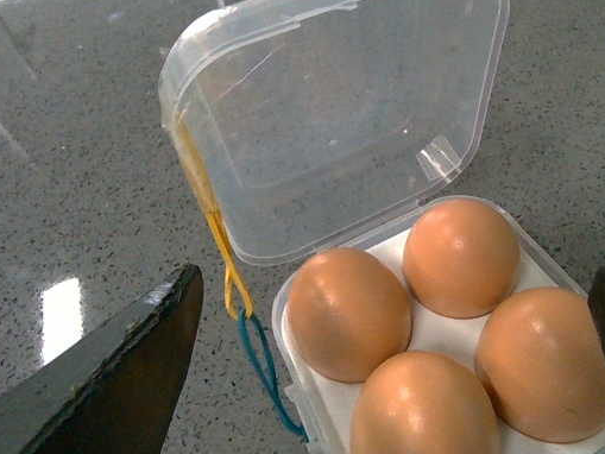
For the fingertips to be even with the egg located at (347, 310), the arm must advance 1.2 inches.
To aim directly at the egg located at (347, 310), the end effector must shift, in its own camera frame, down.
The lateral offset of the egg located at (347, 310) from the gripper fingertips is 0.3 inches left.
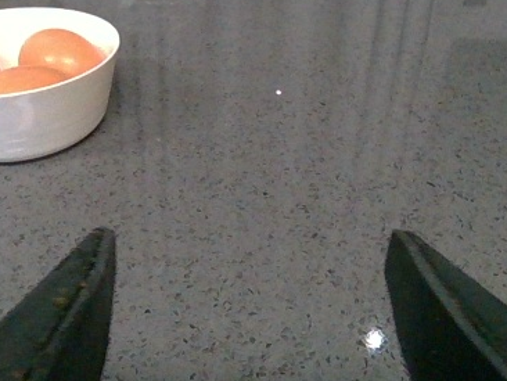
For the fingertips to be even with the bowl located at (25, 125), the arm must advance 6.0 inches.
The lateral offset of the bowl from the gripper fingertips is 3.6 inches left.
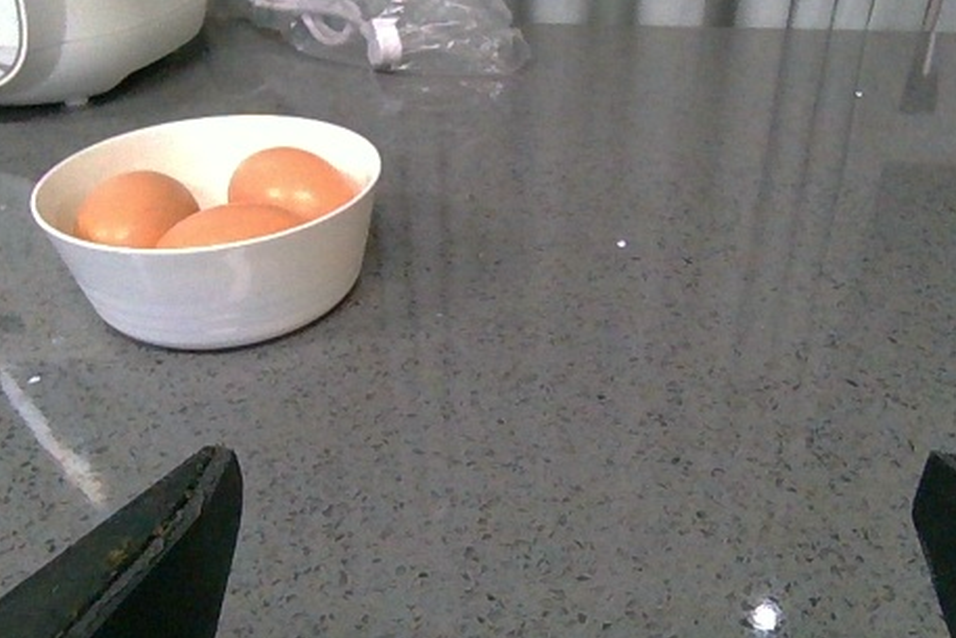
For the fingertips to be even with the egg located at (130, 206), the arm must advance 7.3 inches.
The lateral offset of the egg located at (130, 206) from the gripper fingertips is 5.3 inches left.
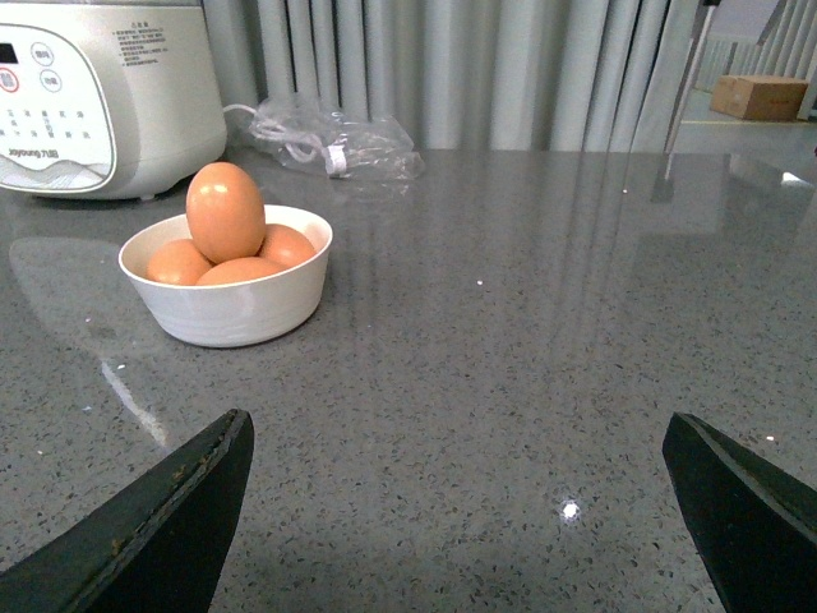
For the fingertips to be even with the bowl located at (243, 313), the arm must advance 6.0 inches.
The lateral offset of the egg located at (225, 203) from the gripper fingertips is 4.3 inches left.
